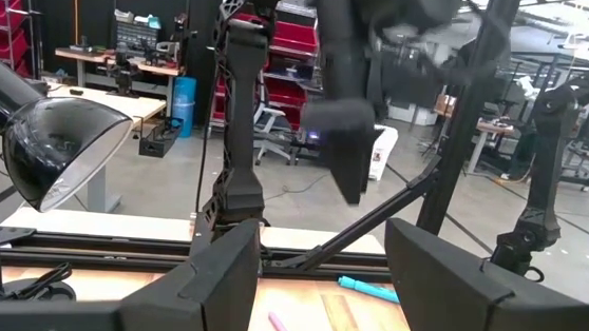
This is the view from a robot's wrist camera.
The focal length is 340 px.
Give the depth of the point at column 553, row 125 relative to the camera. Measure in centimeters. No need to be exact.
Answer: 64 cm
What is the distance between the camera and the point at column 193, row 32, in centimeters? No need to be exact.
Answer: 407 cm
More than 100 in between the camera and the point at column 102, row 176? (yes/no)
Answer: no
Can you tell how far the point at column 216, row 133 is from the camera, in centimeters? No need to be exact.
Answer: 433 cm
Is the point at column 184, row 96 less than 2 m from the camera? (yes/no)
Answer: no
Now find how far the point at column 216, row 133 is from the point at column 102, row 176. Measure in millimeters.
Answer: 2228 mm
